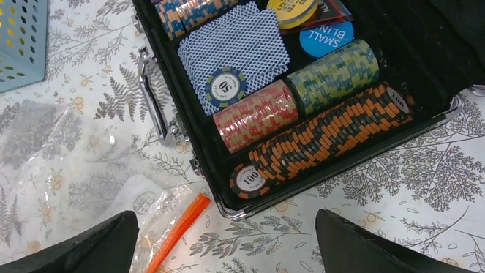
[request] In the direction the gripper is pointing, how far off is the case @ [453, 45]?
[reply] 15.4 cm or so.
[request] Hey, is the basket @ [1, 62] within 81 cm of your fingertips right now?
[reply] yes
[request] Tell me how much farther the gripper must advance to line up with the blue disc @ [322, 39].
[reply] Approximately 21.5 cm.
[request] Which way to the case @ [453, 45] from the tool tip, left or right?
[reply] Going by the photo, right.
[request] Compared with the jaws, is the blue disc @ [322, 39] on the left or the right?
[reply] Right, no doubt.
